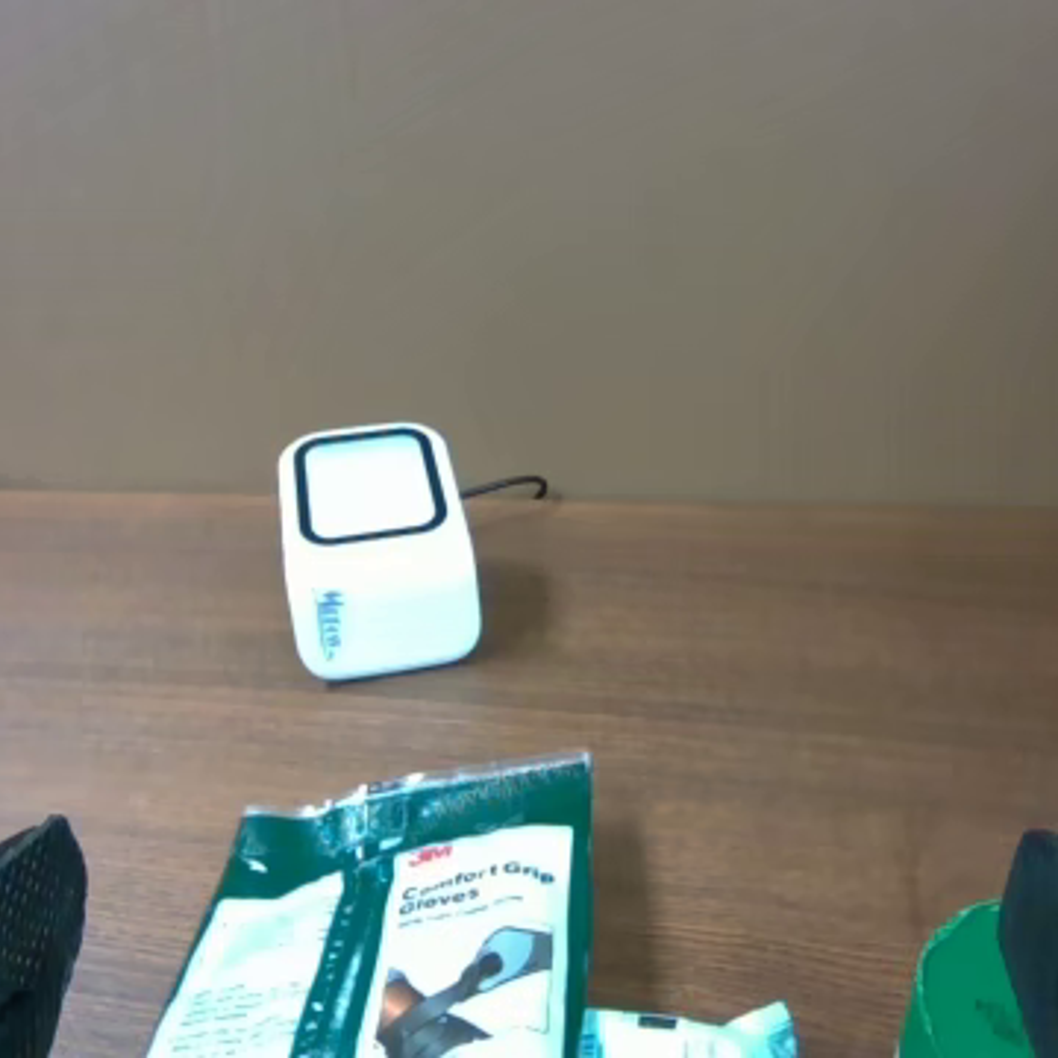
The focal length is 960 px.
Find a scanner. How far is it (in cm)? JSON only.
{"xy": [380, 551], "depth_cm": 45.3}
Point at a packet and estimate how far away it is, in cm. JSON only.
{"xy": [398, 941], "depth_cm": 28.5}
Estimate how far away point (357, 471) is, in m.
0.493
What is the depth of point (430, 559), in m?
0.455
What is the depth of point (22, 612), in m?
0.537
